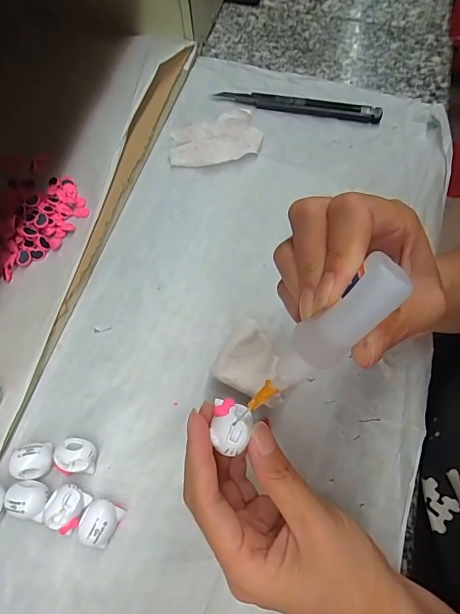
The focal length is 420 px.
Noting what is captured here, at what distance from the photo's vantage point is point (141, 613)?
0.788 ft

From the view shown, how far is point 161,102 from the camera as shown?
1.289ft

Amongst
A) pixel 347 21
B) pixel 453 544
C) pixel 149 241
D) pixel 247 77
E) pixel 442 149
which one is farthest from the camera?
pixel 347 21

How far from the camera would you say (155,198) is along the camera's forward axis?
36.4cm

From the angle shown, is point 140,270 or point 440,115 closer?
point 140,270

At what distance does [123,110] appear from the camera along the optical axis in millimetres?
363

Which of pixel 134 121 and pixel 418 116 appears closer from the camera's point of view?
pixel 134 121

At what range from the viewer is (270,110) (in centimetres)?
40.4

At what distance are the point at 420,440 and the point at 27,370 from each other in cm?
26.7

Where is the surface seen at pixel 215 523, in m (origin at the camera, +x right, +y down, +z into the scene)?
(-0.007, 0.095, 0.183)

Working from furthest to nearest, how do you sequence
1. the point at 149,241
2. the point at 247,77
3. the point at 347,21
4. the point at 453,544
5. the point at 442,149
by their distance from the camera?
the point at 347,21 > the point at 247,77 > the point at 442,149 > the point at 149,241 > the point at 453,544

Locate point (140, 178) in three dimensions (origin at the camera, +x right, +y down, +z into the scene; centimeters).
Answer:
(-8.0, -11.4, 37.0)

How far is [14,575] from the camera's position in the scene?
0.820ft

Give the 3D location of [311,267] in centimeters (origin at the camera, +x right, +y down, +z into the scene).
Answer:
(3.3, -1.6, 16.9)

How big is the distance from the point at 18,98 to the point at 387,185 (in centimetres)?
37.2

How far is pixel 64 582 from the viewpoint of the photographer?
0.810ft

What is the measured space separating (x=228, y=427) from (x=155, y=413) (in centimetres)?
10.1

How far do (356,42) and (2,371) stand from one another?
470 mm

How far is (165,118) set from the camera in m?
0.398

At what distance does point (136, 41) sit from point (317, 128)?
0.195 m

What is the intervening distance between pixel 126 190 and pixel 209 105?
130 mm

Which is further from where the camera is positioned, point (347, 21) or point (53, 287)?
point (347, 21)

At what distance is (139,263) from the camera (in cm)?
33.6
